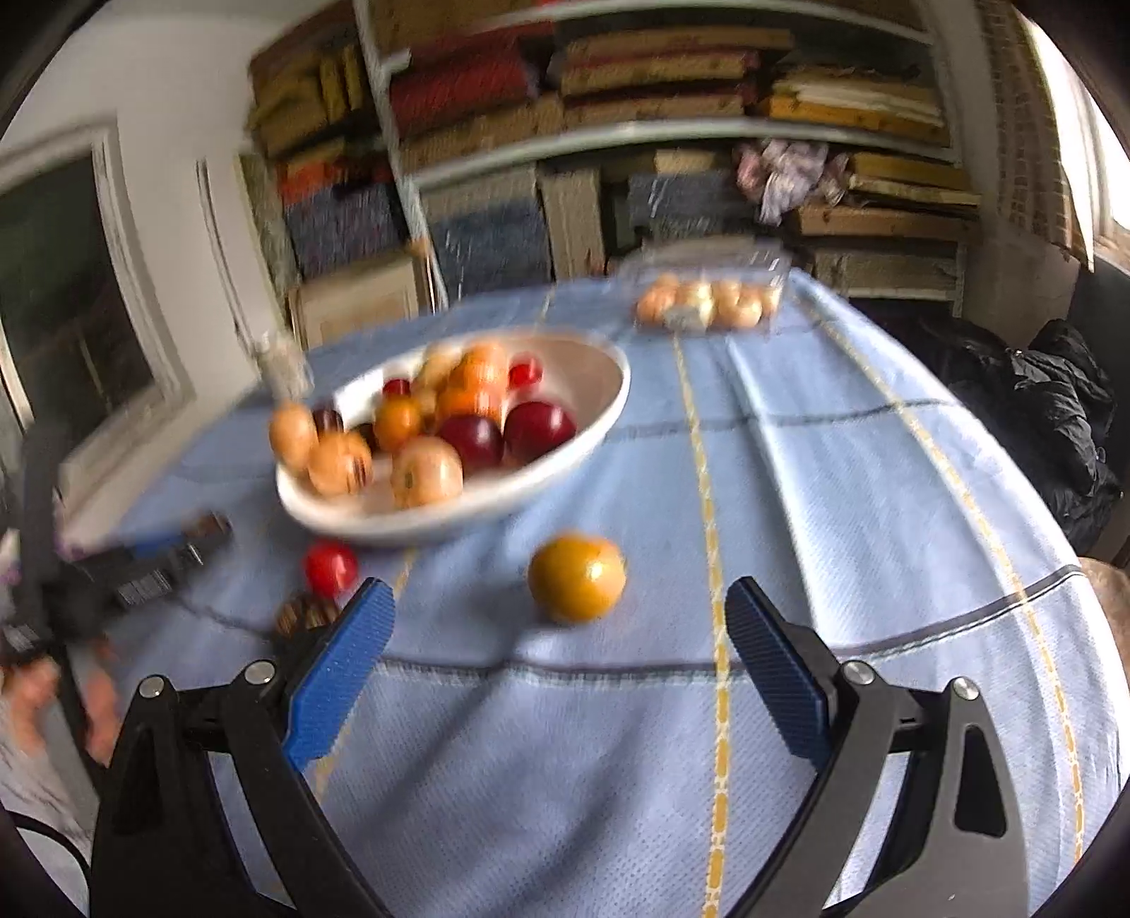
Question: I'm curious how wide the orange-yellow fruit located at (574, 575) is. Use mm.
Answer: 38 mm

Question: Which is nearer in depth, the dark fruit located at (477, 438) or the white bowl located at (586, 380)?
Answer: The dark fruit

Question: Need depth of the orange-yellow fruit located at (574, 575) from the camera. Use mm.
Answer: 158 mm

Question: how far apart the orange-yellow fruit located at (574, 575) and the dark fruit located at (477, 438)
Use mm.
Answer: 110 mm

